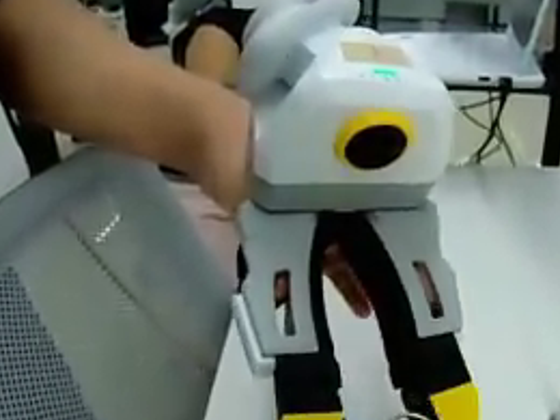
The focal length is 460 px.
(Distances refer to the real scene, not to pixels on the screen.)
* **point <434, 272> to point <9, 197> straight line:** 0.24 m.
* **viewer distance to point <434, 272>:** 0.18 m.
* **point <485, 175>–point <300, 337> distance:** 0.50 m.
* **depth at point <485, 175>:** 0.57 m.
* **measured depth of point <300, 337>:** 0.16 m.
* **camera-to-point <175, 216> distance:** 0.37 m.
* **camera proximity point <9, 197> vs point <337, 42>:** Point <337, 42>.
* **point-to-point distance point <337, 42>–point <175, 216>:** 0.26 m.
